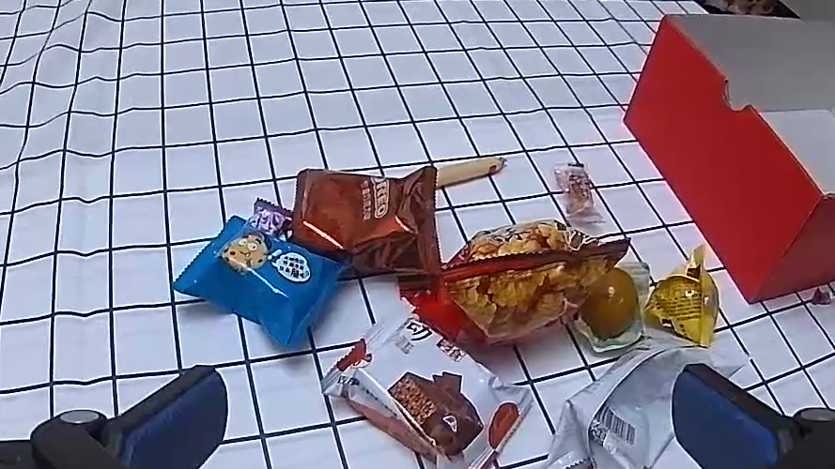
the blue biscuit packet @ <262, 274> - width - 2 inches.
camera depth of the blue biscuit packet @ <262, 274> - 14 inches.
